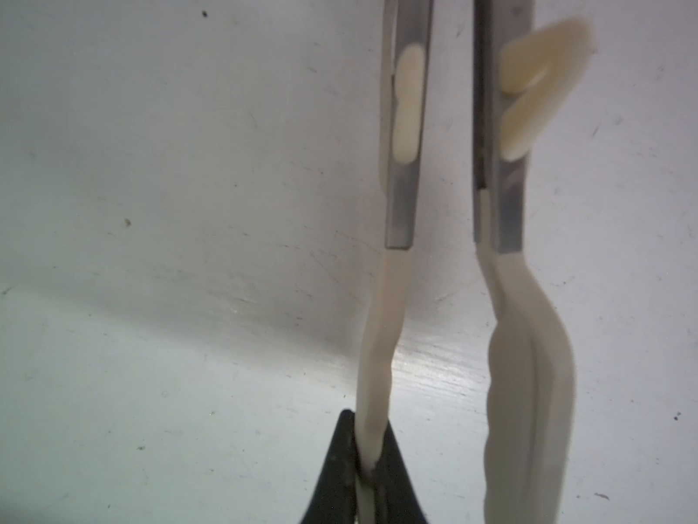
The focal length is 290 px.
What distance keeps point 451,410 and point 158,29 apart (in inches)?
6.96

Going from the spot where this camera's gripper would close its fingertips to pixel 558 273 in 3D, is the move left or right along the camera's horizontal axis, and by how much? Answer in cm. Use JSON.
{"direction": "right", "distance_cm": 8.3}

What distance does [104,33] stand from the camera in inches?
3.84

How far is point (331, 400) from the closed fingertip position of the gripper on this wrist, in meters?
0.038

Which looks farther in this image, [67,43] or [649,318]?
[649,318]

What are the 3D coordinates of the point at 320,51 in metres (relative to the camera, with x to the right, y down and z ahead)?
(-0.009, -0.067, 0.099)

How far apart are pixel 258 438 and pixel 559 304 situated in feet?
0.467

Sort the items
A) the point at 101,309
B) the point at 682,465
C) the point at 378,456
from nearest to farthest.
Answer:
the point at 378,456, the point at 101,309, the point at 682,465

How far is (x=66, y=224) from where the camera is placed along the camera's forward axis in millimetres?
110

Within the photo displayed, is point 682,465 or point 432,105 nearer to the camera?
point 432,105

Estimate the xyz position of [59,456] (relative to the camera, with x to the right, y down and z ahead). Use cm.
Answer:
(-12.2, 7.7, 13.2)

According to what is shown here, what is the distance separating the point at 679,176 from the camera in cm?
11.0

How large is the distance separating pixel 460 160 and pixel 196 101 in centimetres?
9.5

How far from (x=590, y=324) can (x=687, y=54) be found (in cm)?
10.2

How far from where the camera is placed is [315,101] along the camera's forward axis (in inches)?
4.04

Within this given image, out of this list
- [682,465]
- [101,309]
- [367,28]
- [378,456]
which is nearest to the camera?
[378,456]

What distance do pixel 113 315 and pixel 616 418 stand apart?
227 mm

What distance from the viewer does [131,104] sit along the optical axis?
4.02 inches

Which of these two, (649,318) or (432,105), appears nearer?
(432,105)

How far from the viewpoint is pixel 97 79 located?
10.0 centimetres

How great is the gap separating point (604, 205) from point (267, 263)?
0.447ft

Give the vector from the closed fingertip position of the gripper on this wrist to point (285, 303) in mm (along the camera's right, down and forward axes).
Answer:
(-31, -34, 24)

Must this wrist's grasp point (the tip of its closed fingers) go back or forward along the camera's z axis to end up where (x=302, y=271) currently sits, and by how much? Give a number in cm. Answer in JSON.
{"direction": "forward", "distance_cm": 2.1}

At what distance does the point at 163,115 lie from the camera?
0.103 meters

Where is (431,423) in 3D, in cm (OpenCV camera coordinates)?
(3.8, 7.0, 13.5)

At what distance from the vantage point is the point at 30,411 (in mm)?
127

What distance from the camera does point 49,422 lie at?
0.128 meters
